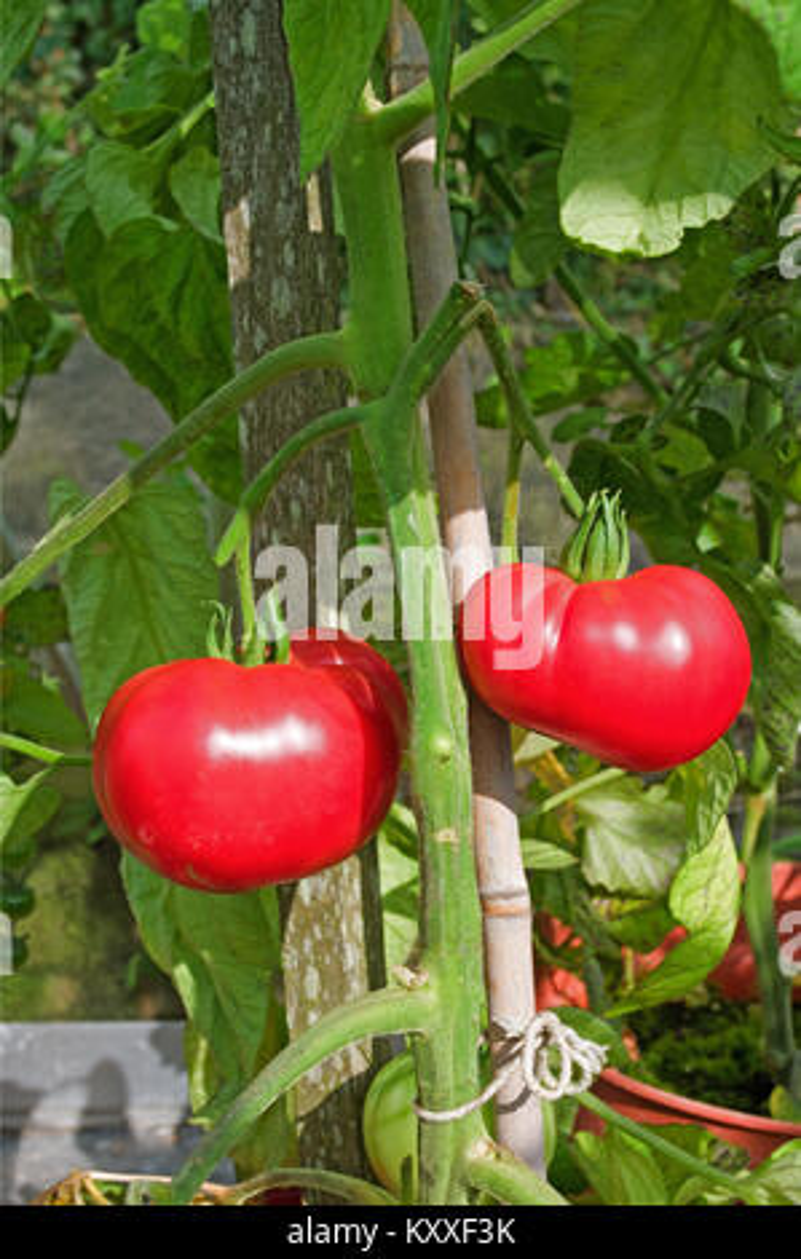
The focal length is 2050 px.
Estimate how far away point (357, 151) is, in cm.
62.1
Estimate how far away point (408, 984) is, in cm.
61.1
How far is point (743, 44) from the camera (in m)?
0.588
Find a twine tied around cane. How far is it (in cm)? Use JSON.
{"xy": [537, 1064], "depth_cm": 66.3}
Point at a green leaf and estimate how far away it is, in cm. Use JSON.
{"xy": [218, 984], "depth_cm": 73.3}
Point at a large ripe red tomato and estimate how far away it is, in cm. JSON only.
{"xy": [250, 764], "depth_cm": 58.7}
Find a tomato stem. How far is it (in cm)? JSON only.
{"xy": [296, 1064], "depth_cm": 58.7}
